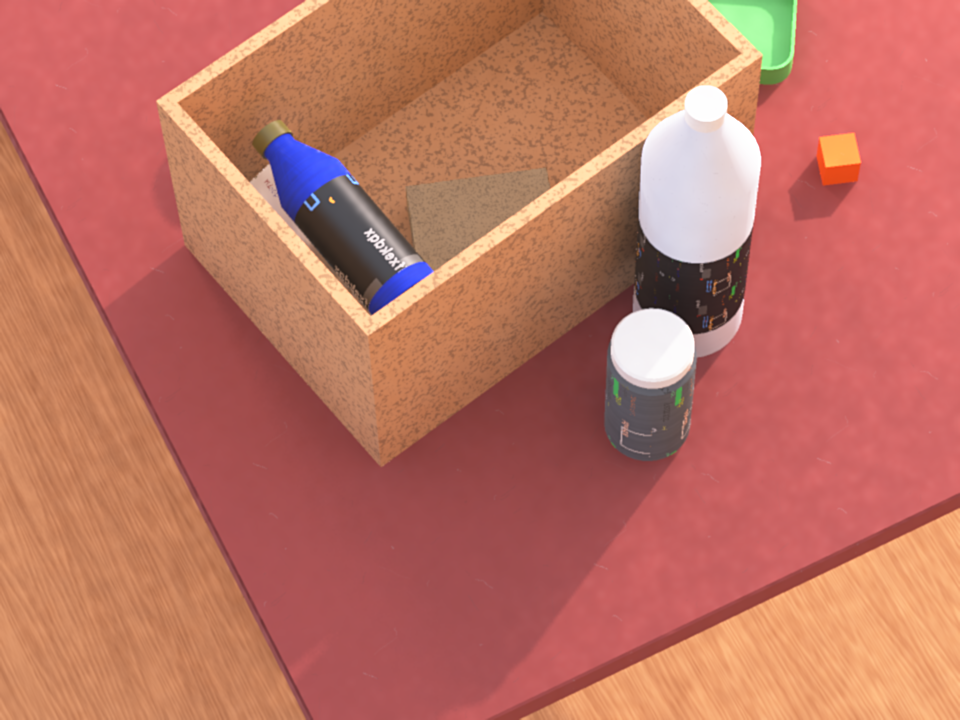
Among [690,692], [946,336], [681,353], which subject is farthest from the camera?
[690,692]

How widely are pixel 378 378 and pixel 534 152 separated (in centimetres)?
33.8

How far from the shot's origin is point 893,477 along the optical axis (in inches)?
97.38

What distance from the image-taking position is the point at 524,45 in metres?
2.661

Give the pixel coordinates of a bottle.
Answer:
(697, 218)

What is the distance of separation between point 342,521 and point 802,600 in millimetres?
1024

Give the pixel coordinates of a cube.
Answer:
(838, 159)

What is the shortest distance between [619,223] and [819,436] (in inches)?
9.23

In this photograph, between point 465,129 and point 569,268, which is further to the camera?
point 465,129

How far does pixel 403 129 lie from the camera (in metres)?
2.625

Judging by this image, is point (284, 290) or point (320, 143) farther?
point (320, 143)

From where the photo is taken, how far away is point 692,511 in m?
2.462

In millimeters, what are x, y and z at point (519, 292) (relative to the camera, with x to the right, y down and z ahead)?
(30, -52, 2416)

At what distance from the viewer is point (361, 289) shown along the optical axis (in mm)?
2390

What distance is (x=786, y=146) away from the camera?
2615 millimetres

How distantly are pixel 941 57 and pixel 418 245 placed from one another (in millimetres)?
481

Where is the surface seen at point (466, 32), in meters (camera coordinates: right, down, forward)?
(-0.011, -0.271, 2.612)

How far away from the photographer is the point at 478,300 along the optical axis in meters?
2.375

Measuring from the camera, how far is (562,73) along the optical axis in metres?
2.648
